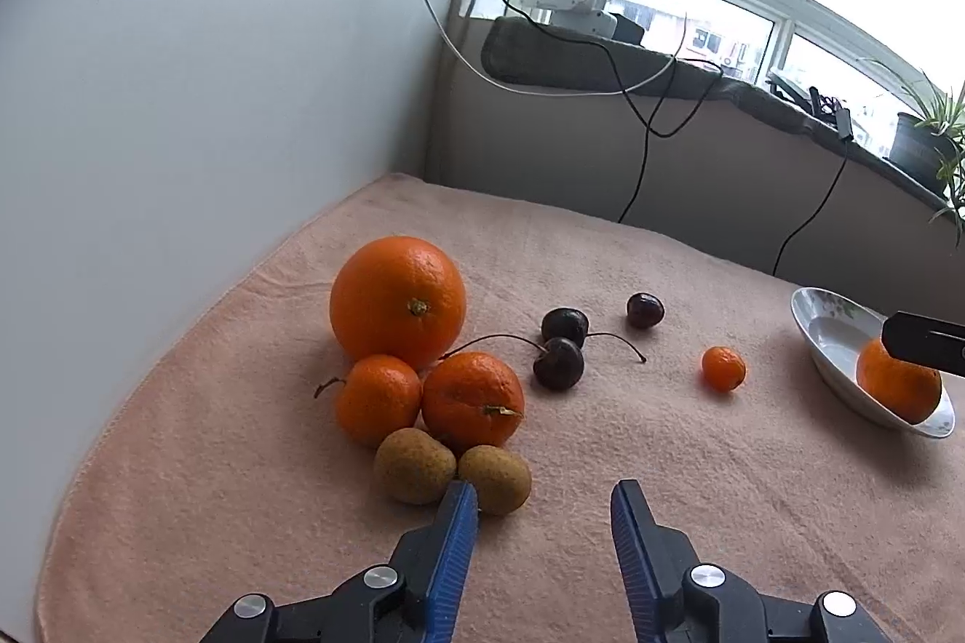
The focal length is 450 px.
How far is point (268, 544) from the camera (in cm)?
12.7
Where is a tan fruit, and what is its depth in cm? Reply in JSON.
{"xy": [413, 466], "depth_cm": 14.6}
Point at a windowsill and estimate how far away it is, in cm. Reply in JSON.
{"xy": [514, 56], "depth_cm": 43.2}
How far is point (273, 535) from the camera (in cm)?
12.9
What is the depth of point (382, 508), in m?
0.15
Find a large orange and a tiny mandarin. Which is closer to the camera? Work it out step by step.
Large orange: pixel (397, 295), depth ~ 17.1 cm
Tiny mandarin: pixel (725, 368), depth ~ 24.8 cm
Comparison: 17.1 < 24.8
Answer: large orange
